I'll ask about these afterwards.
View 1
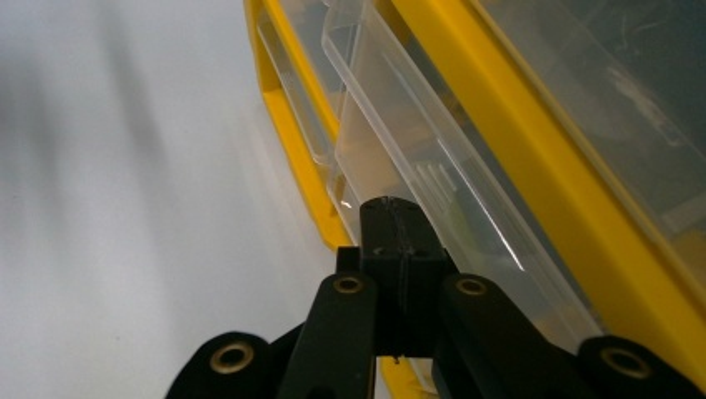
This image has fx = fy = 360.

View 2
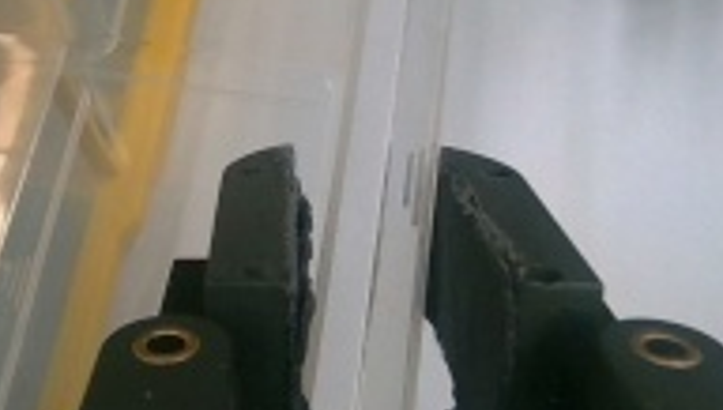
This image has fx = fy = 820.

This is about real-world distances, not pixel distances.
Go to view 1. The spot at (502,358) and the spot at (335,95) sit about 151 mm from each other.
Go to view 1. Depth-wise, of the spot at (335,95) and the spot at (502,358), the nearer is the spot at (502,358).
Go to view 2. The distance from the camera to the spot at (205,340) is 73 mm.
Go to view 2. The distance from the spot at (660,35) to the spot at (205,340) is 315 mm.
